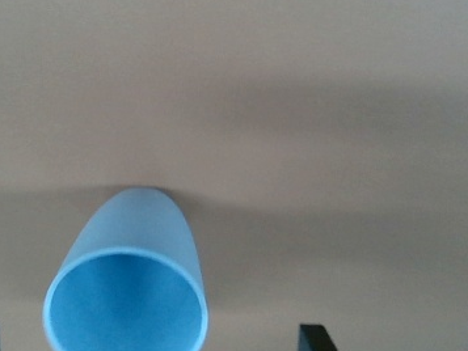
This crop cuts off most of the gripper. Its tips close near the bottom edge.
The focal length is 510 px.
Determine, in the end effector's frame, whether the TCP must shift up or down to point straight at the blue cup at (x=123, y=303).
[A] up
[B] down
B
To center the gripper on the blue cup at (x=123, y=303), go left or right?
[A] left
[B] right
A
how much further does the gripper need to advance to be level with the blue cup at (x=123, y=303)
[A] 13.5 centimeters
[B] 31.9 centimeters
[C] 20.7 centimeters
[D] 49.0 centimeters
A
